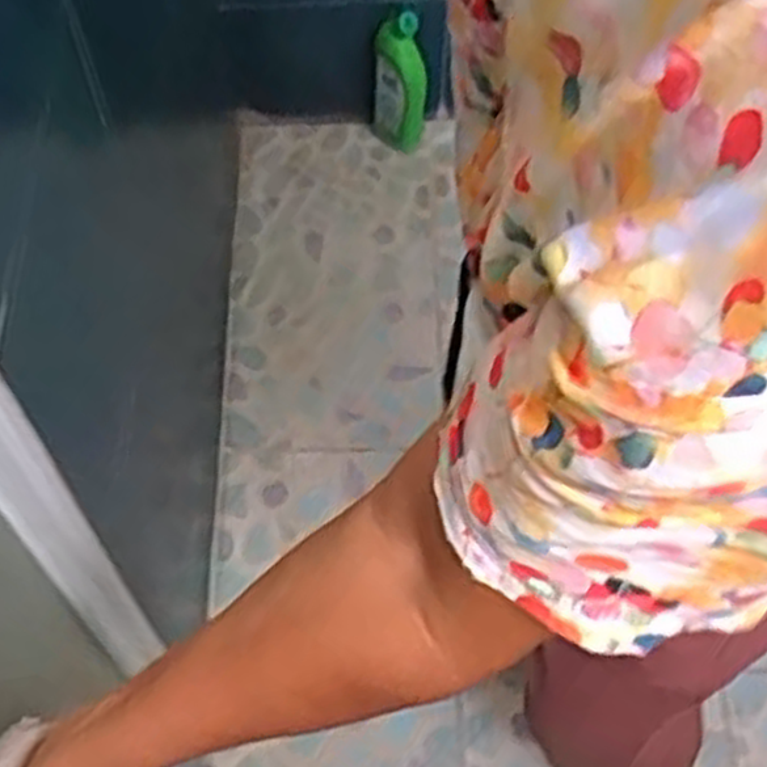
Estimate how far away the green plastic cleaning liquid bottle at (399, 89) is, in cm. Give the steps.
Opposite edges: (402, 8), (398, 151)
Physical size ~ 20.8 cm
Size in pixels = sqrt((402 - 398)**2 + (151 - 8)**2) = 143 px
Focal length ~ 990 px
Depth = focal length * physical size / size in pixels = 990 * 20.8 / 143 = 144.0 cm
